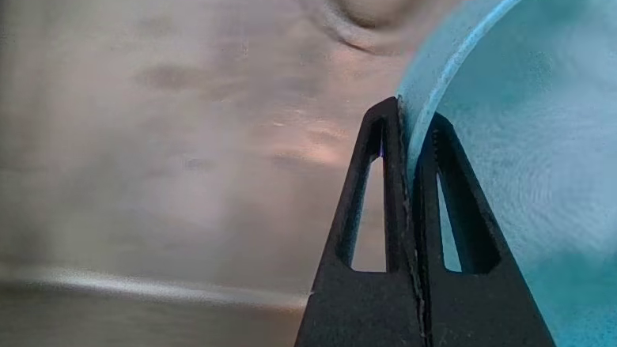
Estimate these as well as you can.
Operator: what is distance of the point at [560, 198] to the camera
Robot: Around 16.0 centimetres
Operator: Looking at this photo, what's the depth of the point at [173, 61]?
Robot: Around 37.4 centimetres
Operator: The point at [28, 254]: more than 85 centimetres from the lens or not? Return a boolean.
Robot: False
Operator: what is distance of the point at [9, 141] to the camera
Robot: Around 36.6 centimetres
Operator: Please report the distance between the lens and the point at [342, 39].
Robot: Around 39.1 centimetres
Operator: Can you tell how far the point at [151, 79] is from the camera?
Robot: Around 37.5 centimetres
